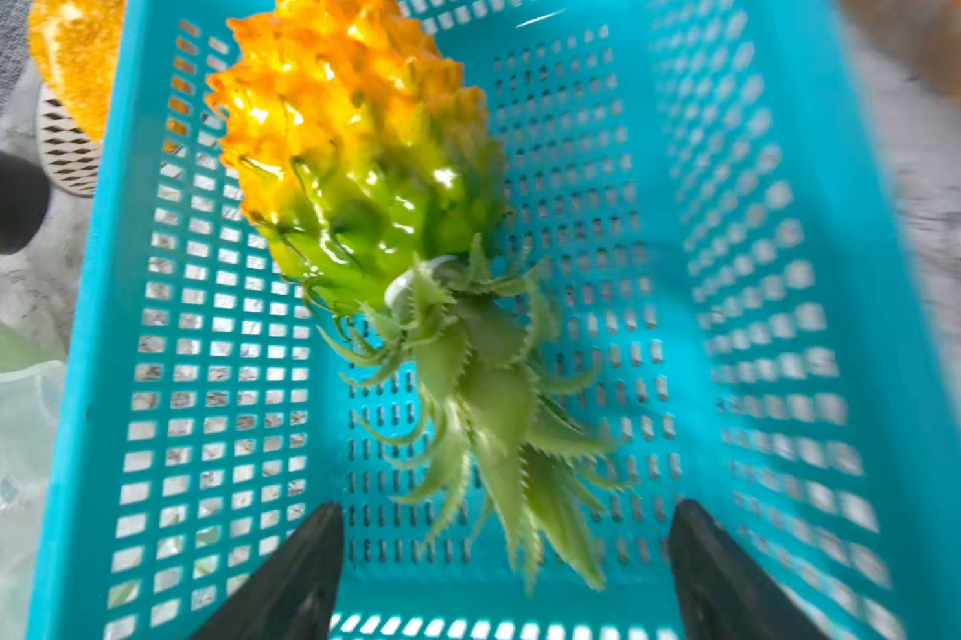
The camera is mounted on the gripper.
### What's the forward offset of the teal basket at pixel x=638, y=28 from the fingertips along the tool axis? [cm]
19.4 cm

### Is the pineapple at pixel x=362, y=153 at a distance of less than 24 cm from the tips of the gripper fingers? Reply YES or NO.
YES

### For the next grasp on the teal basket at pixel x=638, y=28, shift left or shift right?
right

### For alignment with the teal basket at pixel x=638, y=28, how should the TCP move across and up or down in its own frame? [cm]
6.5 cm right, 9.7 cm up

